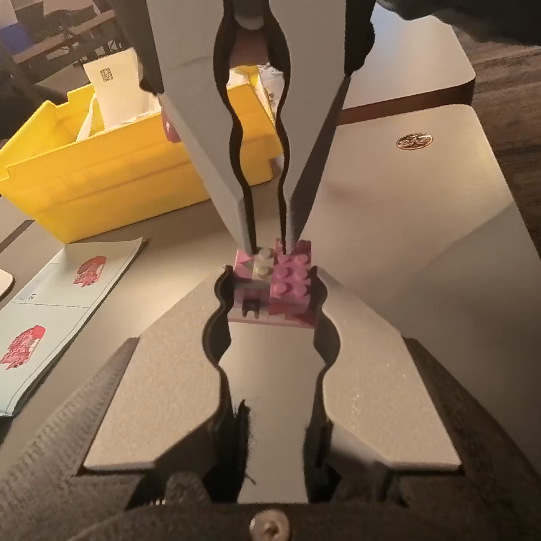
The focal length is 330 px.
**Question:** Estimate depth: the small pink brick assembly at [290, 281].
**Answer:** About 13.4 cm from the camera.

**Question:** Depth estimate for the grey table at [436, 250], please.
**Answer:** It's roughly 24.2 cm from the lens.

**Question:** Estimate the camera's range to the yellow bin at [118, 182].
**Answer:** The depth is 35.9 cm.

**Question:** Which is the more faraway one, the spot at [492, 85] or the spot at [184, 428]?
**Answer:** The spot at [492, 85] is more distant.

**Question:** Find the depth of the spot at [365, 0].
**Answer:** It's 11.5 cm away.

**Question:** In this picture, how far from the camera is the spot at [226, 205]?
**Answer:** I'd estimate 13.1 cm.

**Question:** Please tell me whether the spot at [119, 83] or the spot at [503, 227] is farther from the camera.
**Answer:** The spot at [119, 83] is farther.

